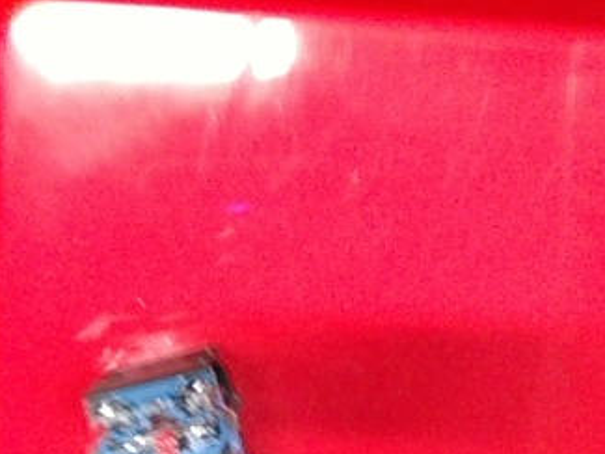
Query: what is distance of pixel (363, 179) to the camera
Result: 193 mm
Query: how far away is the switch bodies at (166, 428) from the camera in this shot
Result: 175 mm
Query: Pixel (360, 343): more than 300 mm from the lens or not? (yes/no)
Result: No
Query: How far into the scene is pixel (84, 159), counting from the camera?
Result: 189 mm
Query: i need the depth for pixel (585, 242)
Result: 197 mm
